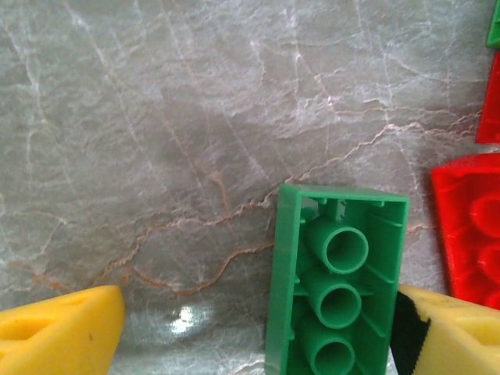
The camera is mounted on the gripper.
Prompt: Which way along the image's horizontal axis does the green plastic brick at (336, 289) need to go to meet the red plastic brick at (469, 226)? Reply with left or right.
Response: right

Prompt: The direction from the red plastic brick at (469, 226) to the green plastic brick at (336, 289) in the image: down or up?
Response: down

